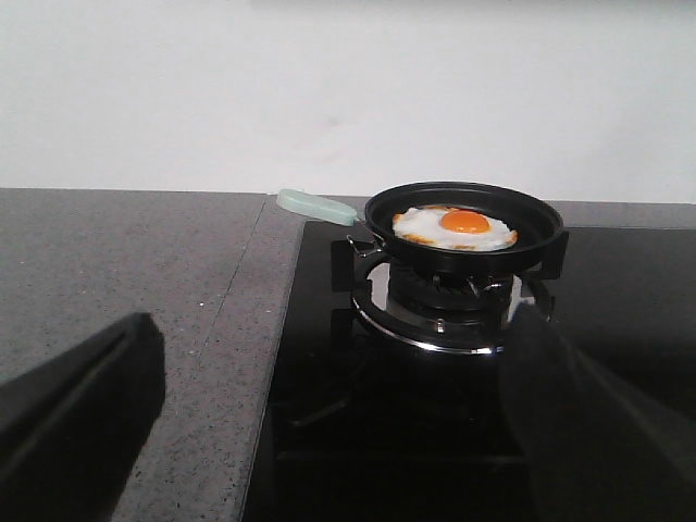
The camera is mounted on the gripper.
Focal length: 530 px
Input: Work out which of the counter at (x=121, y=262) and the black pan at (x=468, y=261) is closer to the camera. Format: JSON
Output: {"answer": "black pan"}
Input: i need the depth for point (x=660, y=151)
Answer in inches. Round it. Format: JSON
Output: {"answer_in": 28}
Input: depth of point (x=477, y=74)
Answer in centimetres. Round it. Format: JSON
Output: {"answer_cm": 67}
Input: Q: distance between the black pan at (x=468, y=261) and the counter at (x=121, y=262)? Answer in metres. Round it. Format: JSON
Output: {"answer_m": 0.36}
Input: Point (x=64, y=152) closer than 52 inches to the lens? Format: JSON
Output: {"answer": true}
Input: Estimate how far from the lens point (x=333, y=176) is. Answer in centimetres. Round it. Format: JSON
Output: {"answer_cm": 73}
